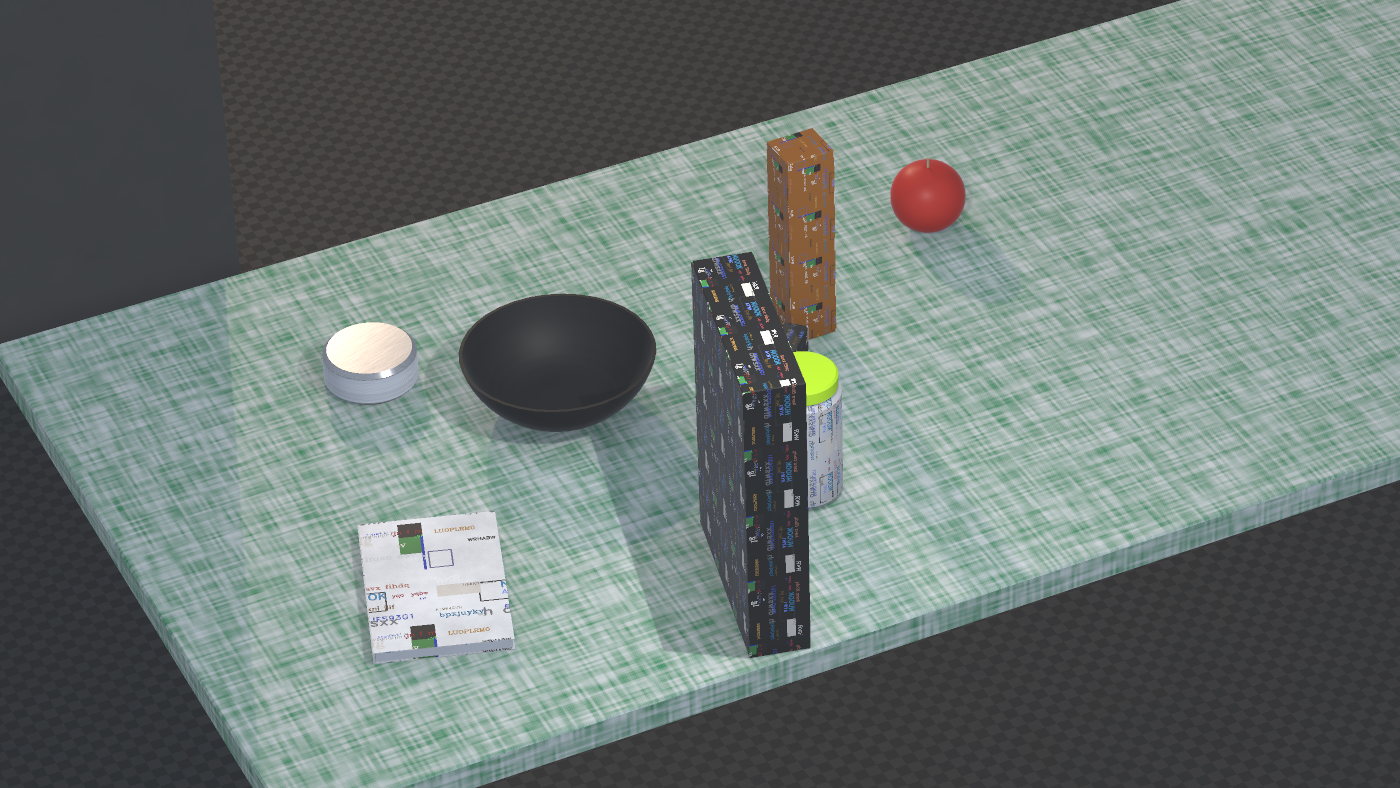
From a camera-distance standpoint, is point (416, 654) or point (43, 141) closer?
point (416, 654)

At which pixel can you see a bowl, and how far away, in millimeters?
(557,360), 4470 millimeters

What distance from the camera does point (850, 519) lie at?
4291mm

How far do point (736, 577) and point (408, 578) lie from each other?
0.289 meters

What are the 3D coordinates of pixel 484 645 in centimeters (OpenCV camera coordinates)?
(-18.0, 21.1, 415.9)

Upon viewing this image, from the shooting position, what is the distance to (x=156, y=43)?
5.611 meters

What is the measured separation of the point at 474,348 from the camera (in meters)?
4.431

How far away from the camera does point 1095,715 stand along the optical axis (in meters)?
5.181

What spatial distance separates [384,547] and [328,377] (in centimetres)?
24.3

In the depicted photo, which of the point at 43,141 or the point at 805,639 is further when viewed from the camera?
the point at 43,141

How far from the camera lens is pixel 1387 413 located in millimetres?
4390

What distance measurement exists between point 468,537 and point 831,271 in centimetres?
44.1

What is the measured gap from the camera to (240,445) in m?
4.398

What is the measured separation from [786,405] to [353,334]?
1.998 ft

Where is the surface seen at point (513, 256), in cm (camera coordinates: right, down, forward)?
(-17.3, -12.8, 461.6)

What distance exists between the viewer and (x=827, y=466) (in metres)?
4.276

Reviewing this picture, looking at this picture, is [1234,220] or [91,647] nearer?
[1234,220]

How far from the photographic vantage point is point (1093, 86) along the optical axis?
4.815 meters
